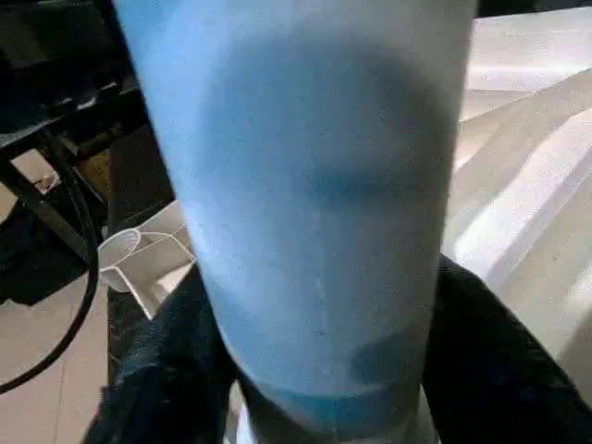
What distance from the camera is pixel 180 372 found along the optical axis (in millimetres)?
62

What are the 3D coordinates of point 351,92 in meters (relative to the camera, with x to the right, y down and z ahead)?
(0.006, -0.015, 0.041)

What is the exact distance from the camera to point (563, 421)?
5.4 centimetres

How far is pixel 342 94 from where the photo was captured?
1.63 inches

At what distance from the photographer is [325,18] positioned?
0.038 meters

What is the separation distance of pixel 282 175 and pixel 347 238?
1.3 centimetres

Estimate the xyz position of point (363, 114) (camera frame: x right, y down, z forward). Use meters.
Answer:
(0.008, -0.013, 0.043)

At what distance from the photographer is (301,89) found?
0.133ft

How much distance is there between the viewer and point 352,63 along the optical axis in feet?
0.131

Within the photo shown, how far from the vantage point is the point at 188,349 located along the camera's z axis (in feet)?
0.217

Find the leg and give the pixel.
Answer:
[314,166]

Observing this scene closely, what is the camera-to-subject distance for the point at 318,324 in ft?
0.189
